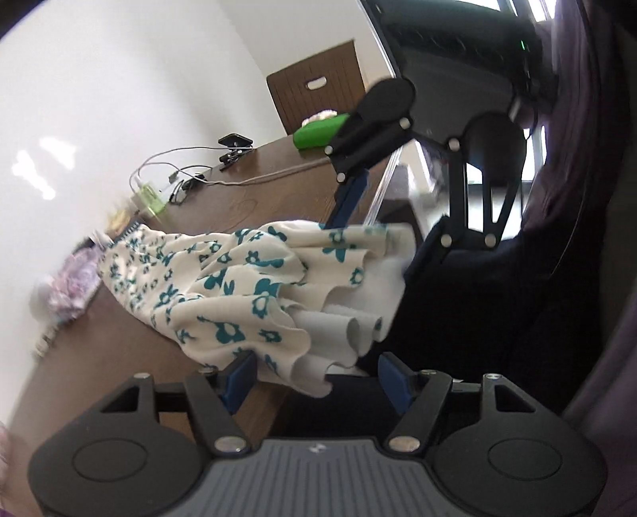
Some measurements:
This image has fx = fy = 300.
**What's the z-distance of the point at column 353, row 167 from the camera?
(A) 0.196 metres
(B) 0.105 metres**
A

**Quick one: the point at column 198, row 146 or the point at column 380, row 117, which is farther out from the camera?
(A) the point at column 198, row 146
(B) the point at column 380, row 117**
A

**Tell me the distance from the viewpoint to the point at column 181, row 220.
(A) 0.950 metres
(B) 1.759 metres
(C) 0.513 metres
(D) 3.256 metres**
C

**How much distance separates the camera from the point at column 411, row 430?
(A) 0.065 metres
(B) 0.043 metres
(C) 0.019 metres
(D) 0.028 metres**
A

